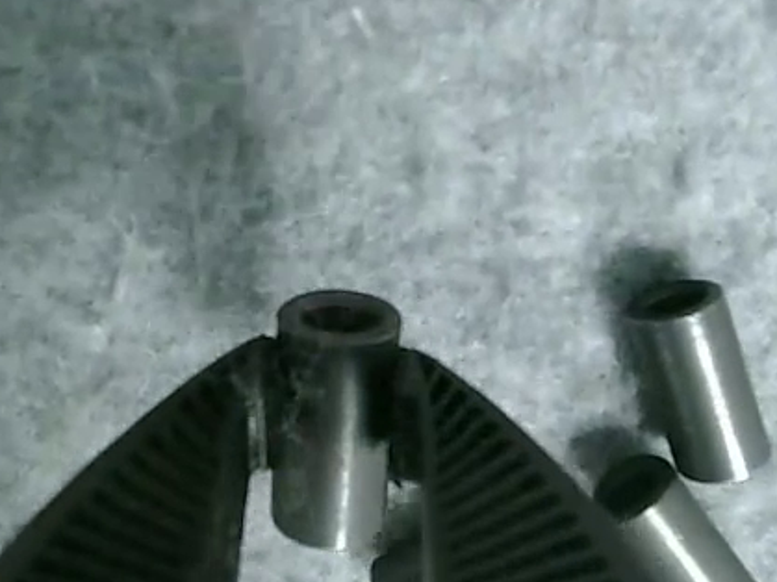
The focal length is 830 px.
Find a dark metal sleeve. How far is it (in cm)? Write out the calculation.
Pixel: (681, 325)
Endpoints: (667, 286), (736, 481)
Apparent size = √((736 - 667)² + (481 - 286)²) = 207 px
Actual size ≈ 3.7 cm
Distance from the camera = focal length × actual size / apparent size = 830 × 3.7 / 207 = 14.8 cm
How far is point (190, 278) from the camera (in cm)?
16.4
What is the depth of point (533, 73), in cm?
15.3
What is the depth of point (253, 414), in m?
0.111
